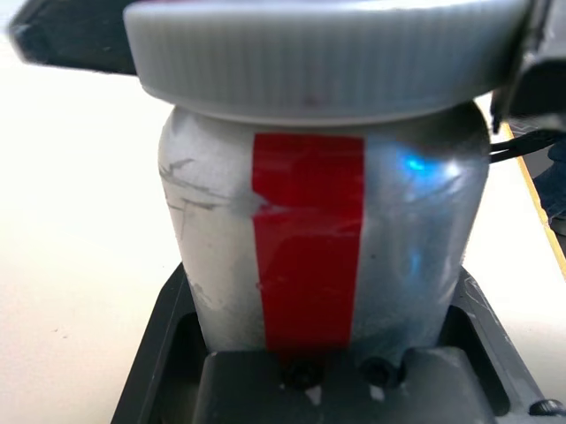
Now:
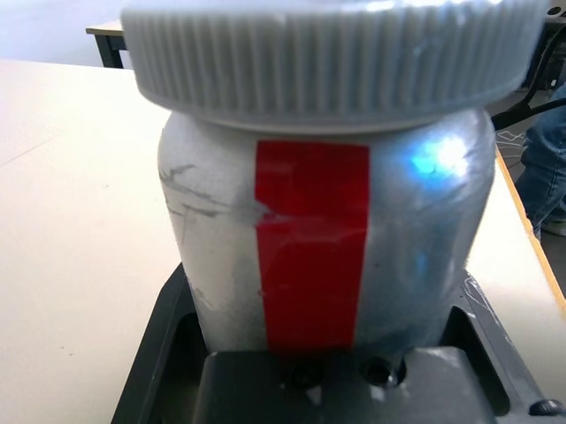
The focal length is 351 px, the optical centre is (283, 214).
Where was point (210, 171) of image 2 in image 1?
moved
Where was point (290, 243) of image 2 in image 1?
moved
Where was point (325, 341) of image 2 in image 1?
moved
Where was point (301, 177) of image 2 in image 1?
moved
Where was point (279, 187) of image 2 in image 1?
moved
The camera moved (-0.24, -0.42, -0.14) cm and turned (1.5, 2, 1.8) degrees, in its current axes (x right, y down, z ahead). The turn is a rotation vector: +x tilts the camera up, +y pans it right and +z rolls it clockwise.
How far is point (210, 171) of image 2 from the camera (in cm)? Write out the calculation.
Same point in image 1: it moved, so can't triangulate
Estimated depth: about 5.3 cm
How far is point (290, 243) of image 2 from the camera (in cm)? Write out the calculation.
Same point in image 1: it moved, so can't triangulate
Estimated depth: about 5.2 cm
